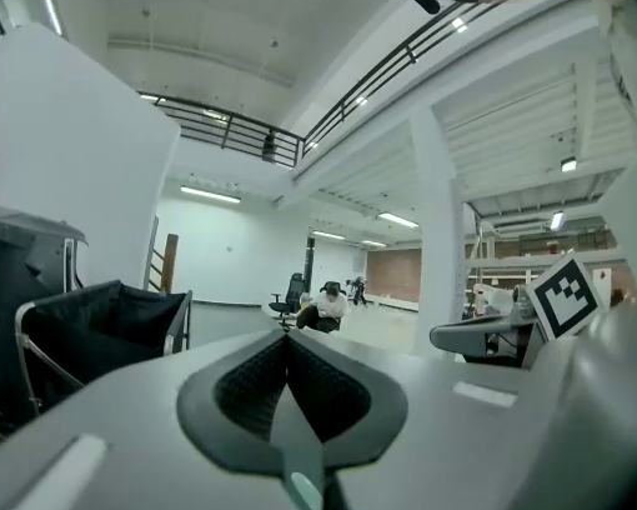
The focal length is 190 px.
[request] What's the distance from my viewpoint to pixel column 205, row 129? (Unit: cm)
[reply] The depth is 256.3 cm.
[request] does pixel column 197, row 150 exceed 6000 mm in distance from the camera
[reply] nope
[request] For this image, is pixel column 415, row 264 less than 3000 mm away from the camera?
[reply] nope
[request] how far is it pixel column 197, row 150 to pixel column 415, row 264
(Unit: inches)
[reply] Estimated: 234.9 in.
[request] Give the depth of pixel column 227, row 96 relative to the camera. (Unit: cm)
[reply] Roughly 410.2 cm.
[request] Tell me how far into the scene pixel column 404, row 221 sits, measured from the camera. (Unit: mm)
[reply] Around 3768 mm.
